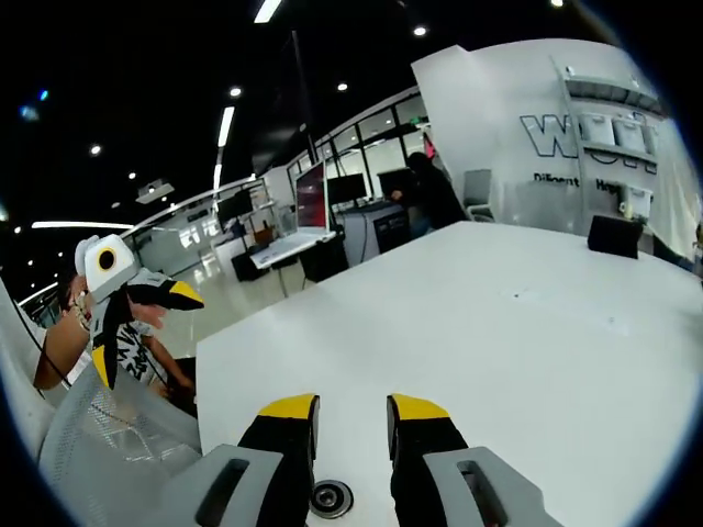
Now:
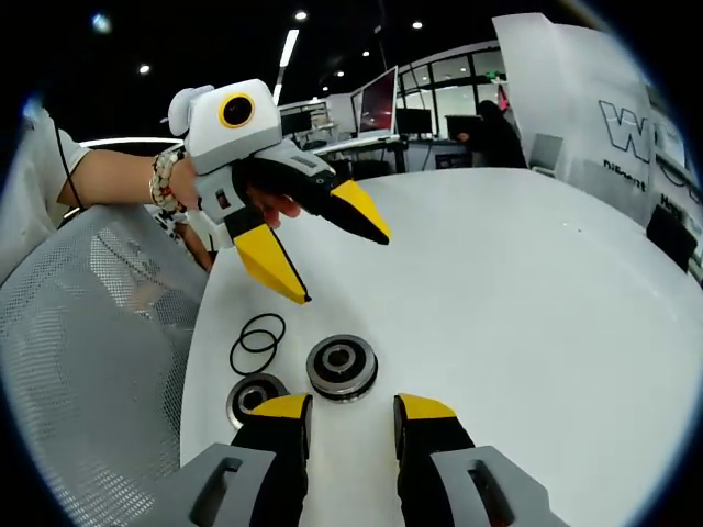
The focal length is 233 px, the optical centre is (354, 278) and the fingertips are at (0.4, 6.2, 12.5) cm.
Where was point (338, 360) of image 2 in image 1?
[326, 500]
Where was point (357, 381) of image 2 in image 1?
[340, 510]
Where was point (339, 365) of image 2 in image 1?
[327, 503]
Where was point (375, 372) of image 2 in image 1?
[351, 500]
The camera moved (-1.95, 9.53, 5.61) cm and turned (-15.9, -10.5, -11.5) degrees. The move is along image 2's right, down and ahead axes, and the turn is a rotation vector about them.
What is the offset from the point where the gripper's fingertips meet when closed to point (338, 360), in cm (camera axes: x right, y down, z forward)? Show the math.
Match in image 1: (326, 500)
Lens distortion: too large to triangulate
Depth by eye ≈ 13.3 cm
Right of the camera ≈ -0.9 cm
Down from the camera ≈ 4.9 cm
Offset = (right, down, depth) - fingertips = (-0.9, 4.9, 13.3) - (0.4, 6.2, 12.5) = (-1.3, -1.3, 0.8) cm
Between the fingers? maybe
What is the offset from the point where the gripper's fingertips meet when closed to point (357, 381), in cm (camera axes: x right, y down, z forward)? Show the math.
Match in image 1: (340, 510)
Lens distortion: too large to triangulate
Depth by eye ≈ 12.0 cm
Right of the camera ≈ 0.2 cm
Down from the camera ≈ 5.7 cm
Offset = (right, down, depth) - fingertips = (0.2, 5.7, 12.0) - (0.4, 6.2, 12.5) = (-0.2, -0.5, -0.5) cm
Between the fingers? yes
